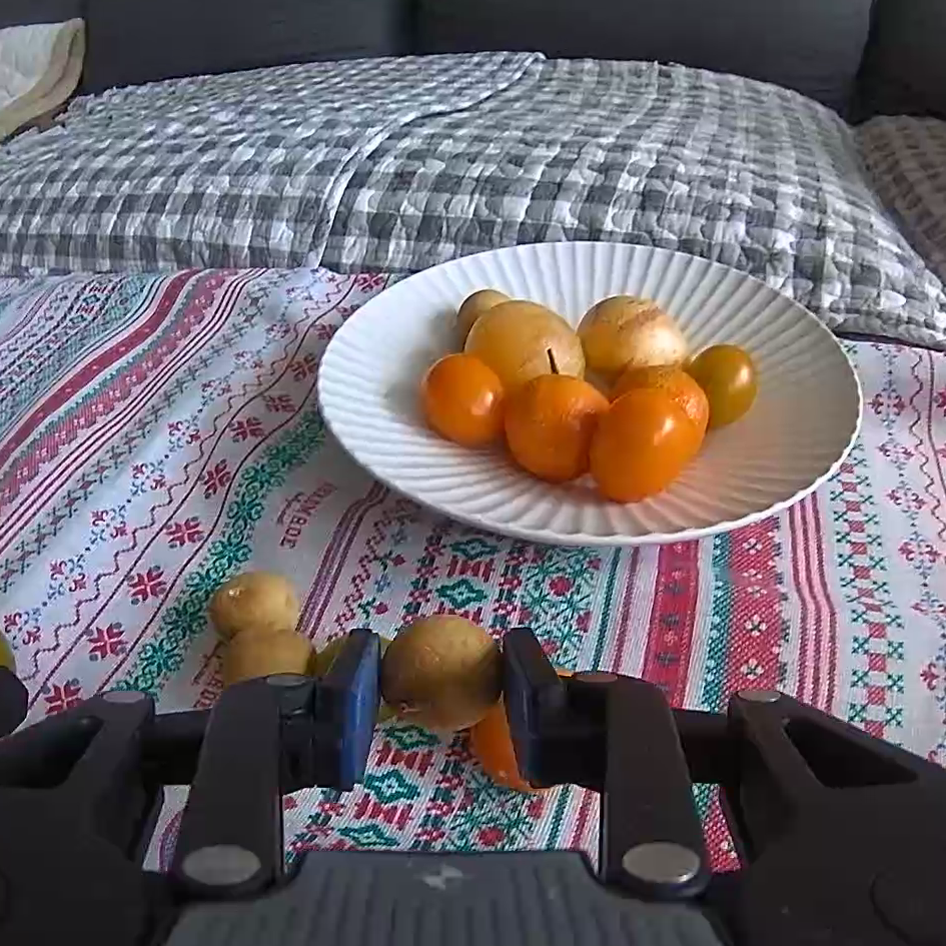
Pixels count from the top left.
Which one is deeper in the image, the patterned cloth at column 70, row 455 or the tan round fruit at column 442, row 663?
the patterned cloth
how wide the tan round fruit at column 442, row 663 is, in centimeters?
2.2cm
How far does the camera sit from the orange tomato at column 464, row 401, in centimeters?
26.6cm
Teleop here, how wide is the orange tomato at column 464, row 401 so I can set the jaws, in centimeters?
3.0cm
How distant is the white ribbed plate at column 759, row 464 from the orange tomato at column 464, row 401, in centimeters?
10.7cm
